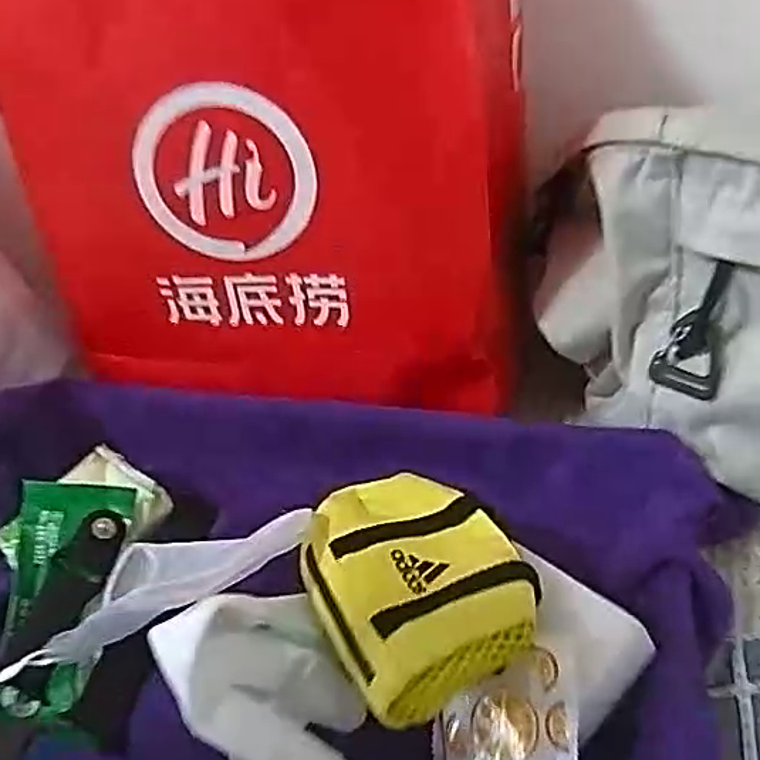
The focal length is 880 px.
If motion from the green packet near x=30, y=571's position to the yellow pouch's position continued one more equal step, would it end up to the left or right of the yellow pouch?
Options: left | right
right
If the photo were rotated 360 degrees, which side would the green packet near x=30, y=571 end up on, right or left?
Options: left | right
left
